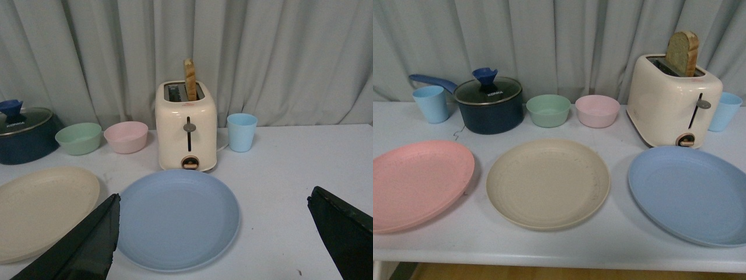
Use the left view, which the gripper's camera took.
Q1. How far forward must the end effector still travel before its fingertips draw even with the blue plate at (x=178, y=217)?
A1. 8.7 in

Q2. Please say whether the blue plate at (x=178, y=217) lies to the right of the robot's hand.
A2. no

